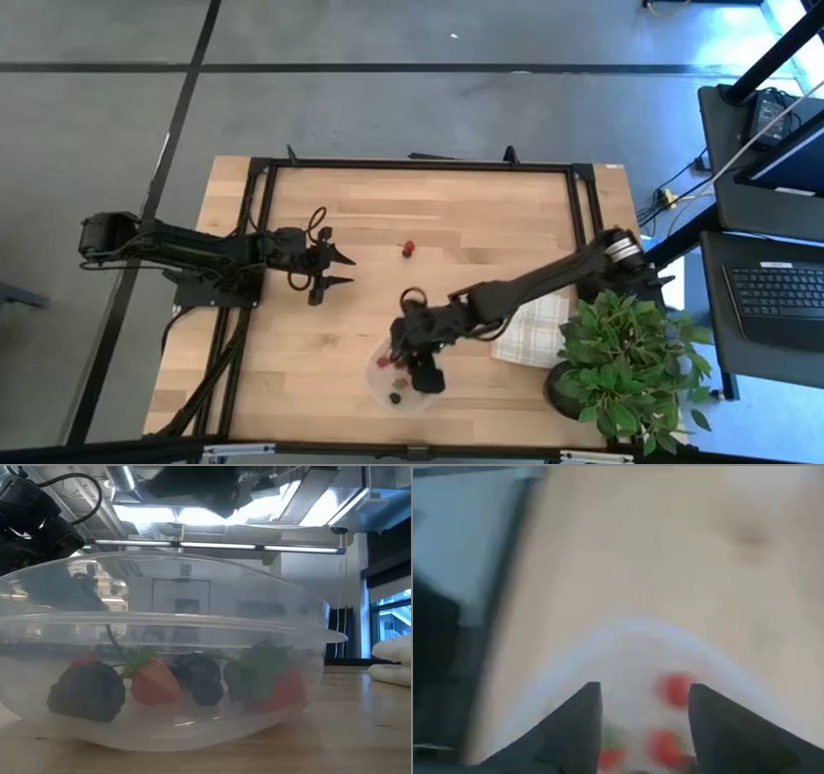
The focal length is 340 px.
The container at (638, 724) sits 14.7 centimeters from the gripper's fingertips.
